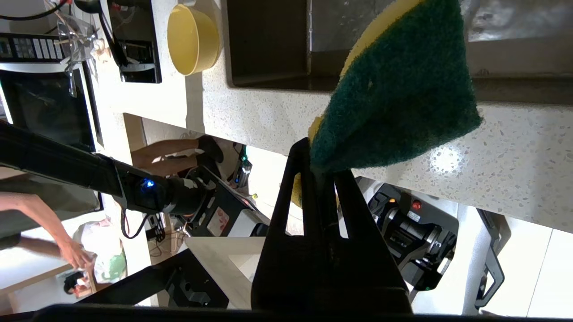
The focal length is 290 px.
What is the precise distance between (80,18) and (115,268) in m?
1.19

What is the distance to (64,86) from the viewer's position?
3.643 feet

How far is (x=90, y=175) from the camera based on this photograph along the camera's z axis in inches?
19.74

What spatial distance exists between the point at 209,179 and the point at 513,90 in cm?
60.6

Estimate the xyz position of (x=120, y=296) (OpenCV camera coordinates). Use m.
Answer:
(-0.173, 0.139, 0.296)

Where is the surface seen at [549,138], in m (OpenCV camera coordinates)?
(0.213, -0.019, 0.232)

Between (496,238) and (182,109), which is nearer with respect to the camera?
(182,109)

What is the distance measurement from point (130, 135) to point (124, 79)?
0.31m

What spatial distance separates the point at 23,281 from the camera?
254.5cm

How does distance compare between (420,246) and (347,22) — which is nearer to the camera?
(347,22)

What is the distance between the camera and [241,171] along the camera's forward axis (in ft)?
6.71

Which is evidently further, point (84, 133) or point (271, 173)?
point (271, 173)

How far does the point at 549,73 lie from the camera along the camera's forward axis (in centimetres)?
37.2

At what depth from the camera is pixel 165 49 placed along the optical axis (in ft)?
2.25

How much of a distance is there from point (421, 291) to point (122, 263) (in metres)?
1.43

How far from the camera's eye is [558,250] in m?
0.92

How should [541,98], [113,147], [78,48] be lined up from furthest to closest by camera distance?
[113,147]
[78,48]
[541,98]

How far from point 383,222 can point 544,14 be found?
2.745ft

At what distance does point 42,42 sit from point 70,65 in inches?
5.14

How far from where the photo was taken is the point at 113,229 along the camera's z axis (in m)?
1.46

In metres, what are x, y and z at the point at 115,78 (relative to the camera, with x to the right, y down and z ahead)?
(-0.604, -0.292, 1.007)

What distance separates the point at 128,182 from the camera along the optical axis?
55.5 cm

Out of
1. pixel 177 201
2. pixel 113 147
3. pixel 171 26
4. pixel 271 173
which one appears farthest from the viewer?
pixel 271 173
